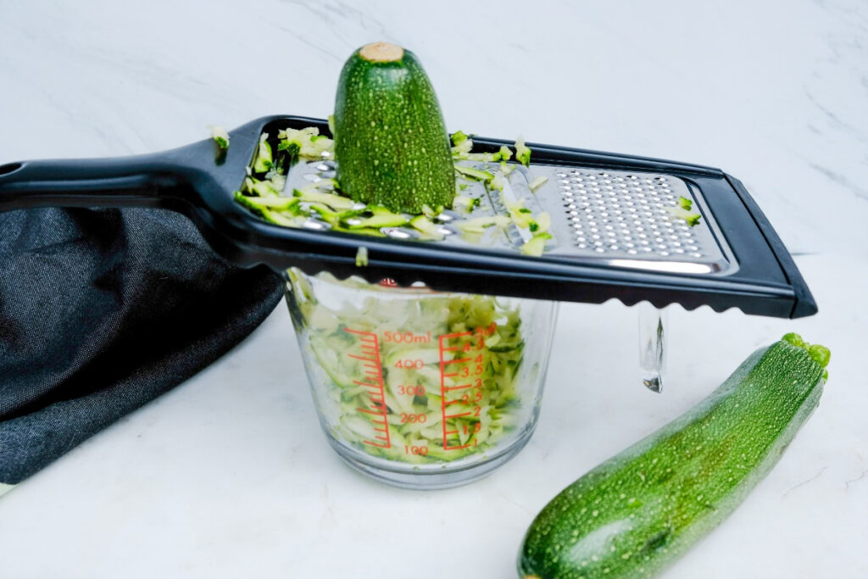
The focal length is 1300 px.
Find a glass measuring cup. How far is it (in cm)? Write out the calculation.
Position in the image: (422, 375)
Opposite edges: (299, 342), (536, 409)
Size in pixels = √((536 - 299)² + (409 - 342)²) = 246 px
Real size ≈ 9.8 cm
Depth = focal length · real size / size in pixels = 1300 · 9.8 / 246 = 51.8 cm
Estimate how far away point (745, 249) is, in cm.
49.9
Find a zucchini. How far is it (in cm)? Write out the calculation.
Position in the image: (392, 133)
Opposite edges: (367, 44), (412, 213)
Size in pixels = √((412 - 367)² + (213 - 44)²) = 175 px
Real size ≈ 6.7 cm
Depth = focal length · real size / size in pixels = 1300 · 6.7 / 175 = 49.8 cm
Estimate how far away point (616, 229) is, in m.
0.50
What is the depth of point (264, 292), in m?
0.66
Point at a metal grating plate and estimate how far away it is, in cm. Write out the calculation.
Position in the image: (583, 216)
Opposite edges: (288, 178), (722, 237)
Size in pixels = √((722 - 288)² + (237 - 178)²) = 438 px
Real size ≈ 17.3 cm
Depth = focal length · real size / size in pixels = 1300 · 17.3 / 438 = 51.3 cm
